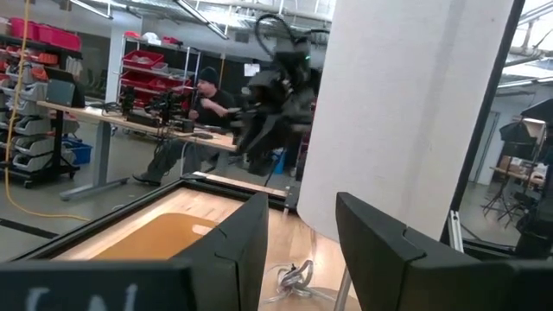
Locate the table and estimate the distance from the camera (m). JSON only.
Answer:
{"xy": [221, 140], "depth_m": 2.224}

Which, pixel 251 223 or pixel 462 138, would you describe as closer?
pixel 251 223

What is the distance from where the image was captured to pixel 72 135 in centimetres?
308.8

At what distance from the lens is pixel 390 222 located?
7.8 cm

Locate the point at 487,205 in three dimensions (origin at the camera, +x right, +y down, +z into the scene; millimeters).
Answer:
(3051, 689, 4042)

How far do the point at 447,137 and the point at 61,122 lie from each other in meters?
3.292

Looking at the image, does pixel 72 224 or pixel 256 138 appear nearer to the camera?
pixel 256 138

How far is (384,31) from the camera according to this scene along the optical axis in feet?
0.755

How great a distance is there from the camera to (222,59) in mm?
4903

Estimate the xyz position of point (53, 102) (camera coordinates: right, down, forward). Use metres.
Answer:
(-1.891, -0.466, 2.315)

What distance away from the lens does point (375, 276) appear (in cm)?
7.4

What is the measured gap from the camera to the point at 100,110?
8.009ft

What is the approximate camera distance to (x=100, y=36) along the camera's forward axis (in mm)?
4691

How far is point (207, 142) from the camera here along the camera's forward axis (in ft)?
6.805

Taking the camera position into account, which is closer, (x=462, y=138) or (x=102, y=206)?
(x=462, y=138)

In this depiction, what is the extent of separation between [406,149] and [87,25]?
5.923 metres

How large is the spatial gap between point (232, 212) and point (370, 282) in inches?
26.16

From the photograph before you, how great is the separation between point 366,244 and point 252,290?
3.4 centimetres
